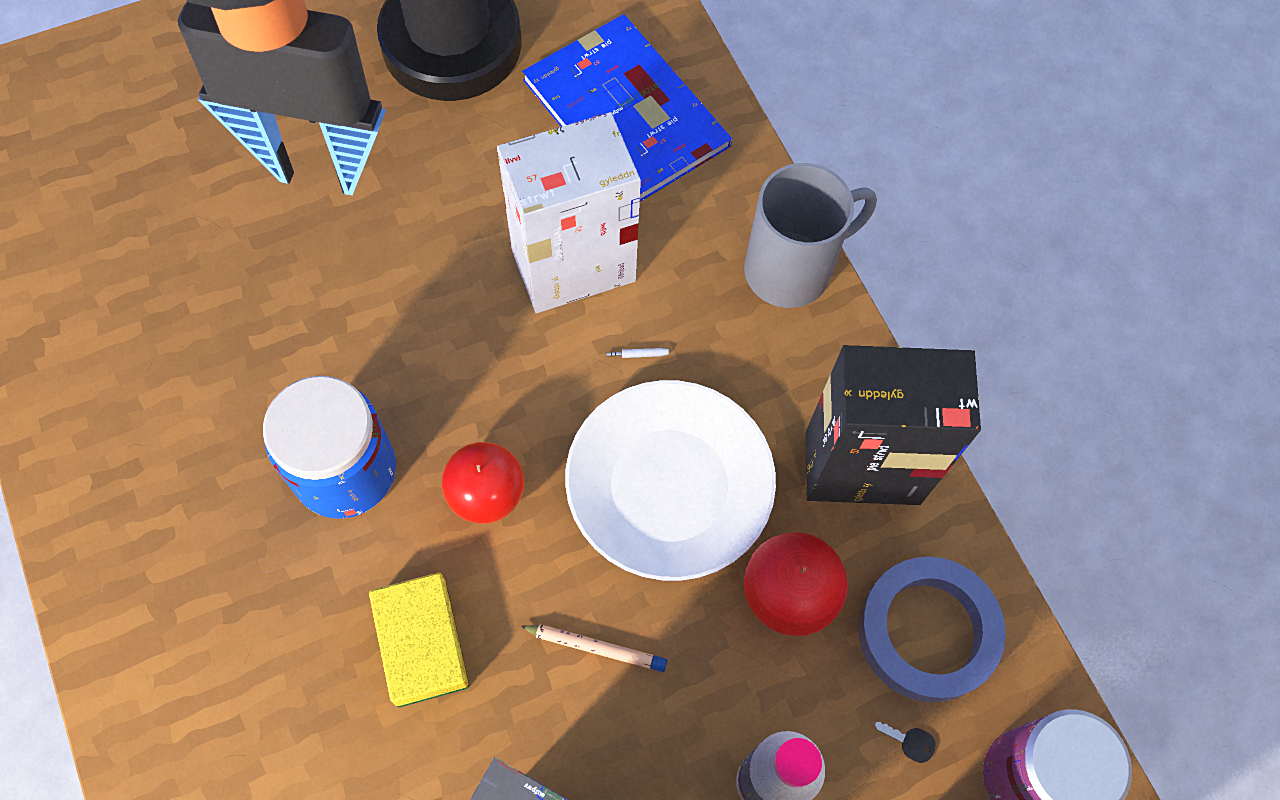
**How far is the sponge near <418, 640> from me, looking through this camera, in centimeters? Leave out the unit.**
93.5

**How far is the surface at <471, 513> from me, looking through this camera, in centimeters? Leave out the unit.**
96.2

**How far is the box near <572, 210> from me, looking through this camera, in centimeters? Leave out the unit.**
94.0

**How far is the surface at <1038, 714> from me, looking through this camera, in centimeters? Leave out the unit.**
95.6

**How far is the jar near <329, 446> from me, looking through this camera, in centimeters? Leave out the unit.**
90.9

**How far is the surface at <1106, 267> from me, looking through this camera, in centimeters? Leave out the unit.**
188.8

